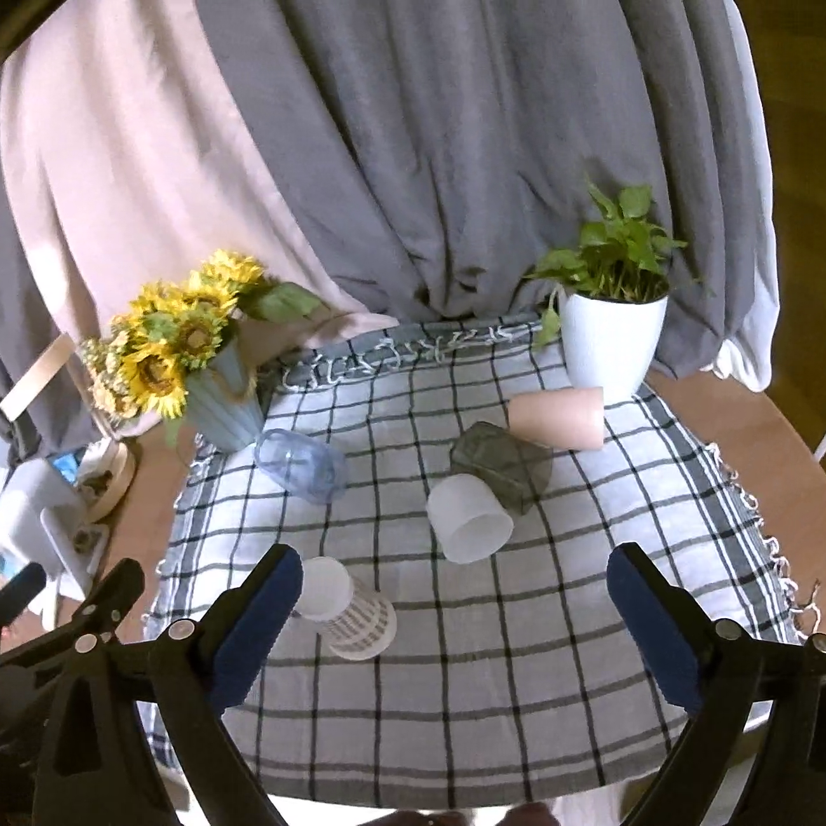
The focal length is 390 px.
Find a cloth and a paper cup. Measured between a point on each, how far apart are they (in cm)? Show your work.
Cloth: pixel (513, 687), depth ≈ 26.7 cm
Paper cup: pixel (471, 523), depth ≈ 32.1 cm
Offset across the image ≈ 13.5 cm
Depth offset = 32.1 - 26.7 = 5.4 cm
Straight-line distance = √(offset across the image² + depth offset²) = √(13.5² + 5.4²) = 14.5 cm
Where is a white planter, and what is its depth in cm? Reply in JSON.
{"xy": [608, 339], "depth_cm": 40.8}
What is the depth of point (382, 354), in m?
0.59
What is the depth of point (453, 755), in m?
0.23
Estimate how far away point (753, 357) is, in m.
0.45
